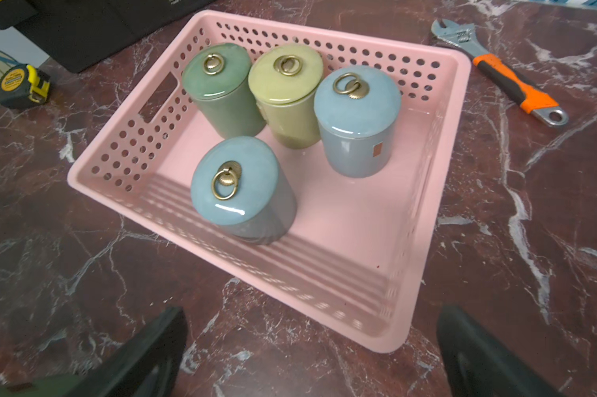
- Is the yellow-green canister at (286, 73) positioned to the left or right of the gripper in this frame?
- left
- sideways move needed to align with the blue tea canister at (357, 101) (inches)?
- right by 1.6 in
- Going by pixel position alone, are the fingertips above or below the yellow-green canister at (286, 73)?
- below
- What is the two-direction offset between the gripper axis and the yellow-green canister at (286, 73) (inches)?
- left by 1.0 in, up by 1.9 in
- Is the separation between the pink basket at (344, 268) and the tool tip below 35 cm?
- yep
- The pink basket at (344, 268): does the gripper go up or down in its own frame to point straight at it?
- down
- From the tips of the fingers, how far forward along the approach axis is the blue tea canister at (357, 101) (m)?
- 0.174 m
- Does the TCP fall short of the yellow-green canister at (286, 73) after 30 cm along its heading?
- nope
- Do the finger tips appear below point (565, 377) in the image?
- nope
